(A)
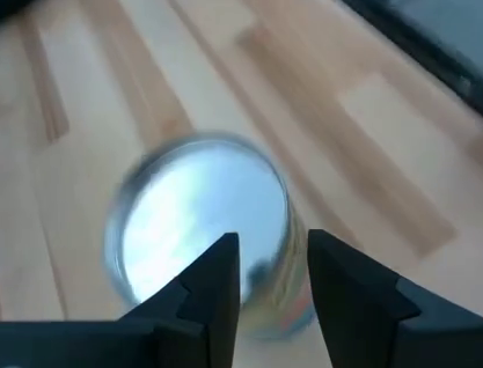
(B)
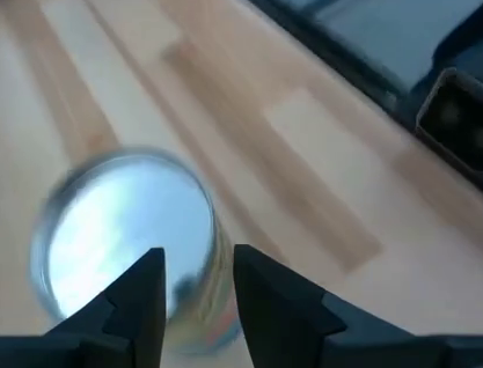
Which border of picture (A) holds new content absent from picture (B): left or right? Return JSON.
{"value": "left"}
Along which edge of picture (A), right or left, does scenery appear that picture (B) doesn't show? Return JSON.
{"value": "left"}
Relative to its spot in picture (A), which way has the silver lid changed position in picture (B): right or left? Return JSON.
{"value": "left"}
